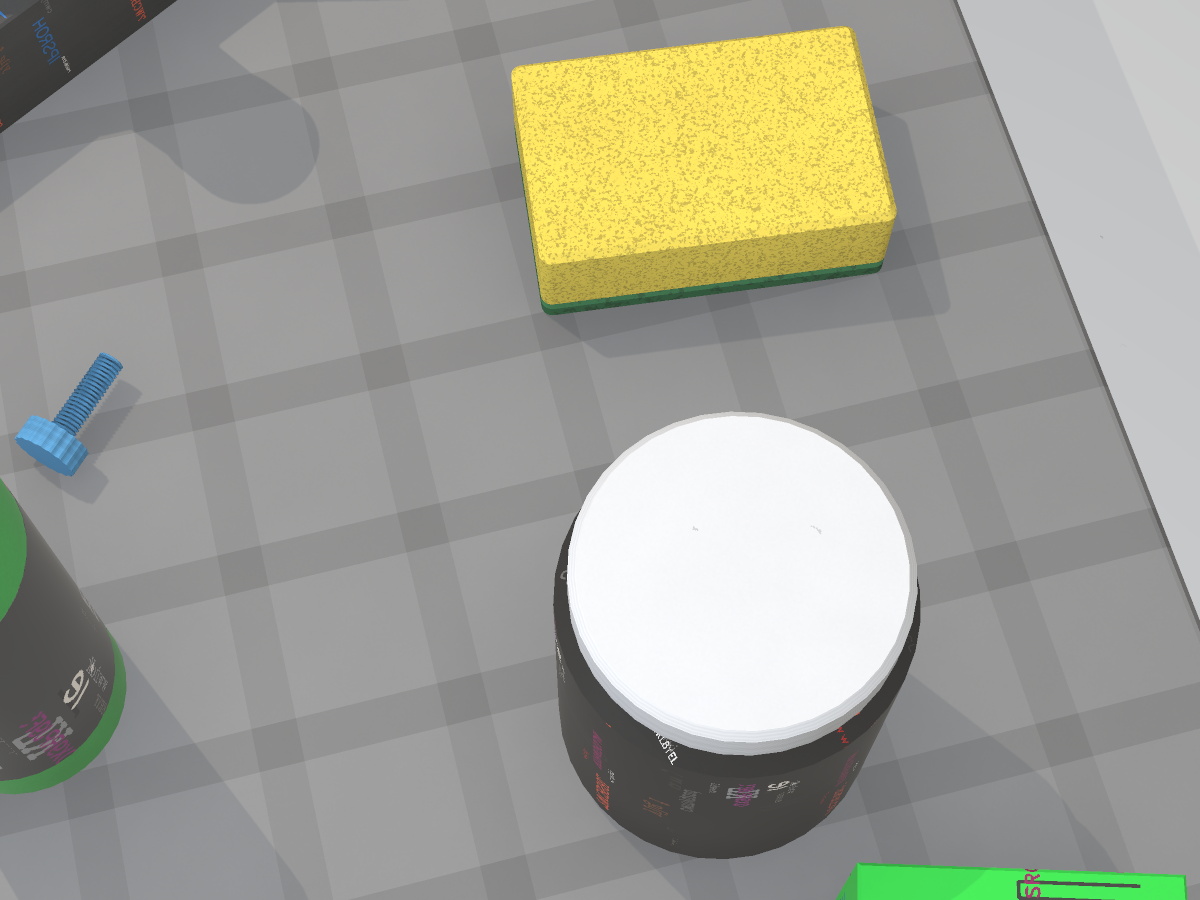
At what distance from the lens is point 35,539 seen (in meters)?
0.47

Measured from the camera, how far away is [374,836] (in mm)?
542

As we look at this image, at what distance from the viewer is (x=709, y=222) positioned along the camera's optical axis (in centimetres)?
57.6

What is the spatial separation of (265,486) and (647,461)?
16.0cm

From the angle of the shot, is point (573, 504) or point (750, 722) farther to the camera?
point (573, 504)

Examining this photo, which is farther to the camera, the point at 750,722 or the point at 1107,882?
the point at 1107,882

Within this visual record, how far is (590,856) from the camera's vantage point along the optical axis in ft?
1.77

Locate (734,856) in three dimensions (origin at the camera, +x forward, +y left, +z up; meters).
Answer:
(0.532, -0.035, -0.106)

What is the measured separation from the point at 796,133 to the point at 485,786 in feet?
0.68

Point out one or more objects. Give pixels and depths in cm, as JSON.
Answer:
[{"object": "bolt", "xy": [61, 431], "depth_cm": 56.8}]

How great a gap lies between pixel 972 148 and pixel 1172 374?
0.90m

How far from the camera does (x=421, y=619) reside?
0.57 m

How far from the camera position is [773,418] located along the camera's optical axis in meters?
0.47

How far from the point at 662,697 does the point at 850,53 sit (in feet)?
0.79

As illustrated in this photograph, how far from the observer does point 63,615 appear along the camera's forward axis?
1.611 ft

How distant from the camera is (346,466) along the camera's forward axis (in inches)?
22.98

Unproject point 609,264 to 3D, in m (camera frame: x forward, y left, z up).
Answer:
(0.578, -0.003, 0.053)

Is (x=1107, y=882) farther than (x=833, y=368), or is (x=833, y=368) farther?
(x=833, y=368)
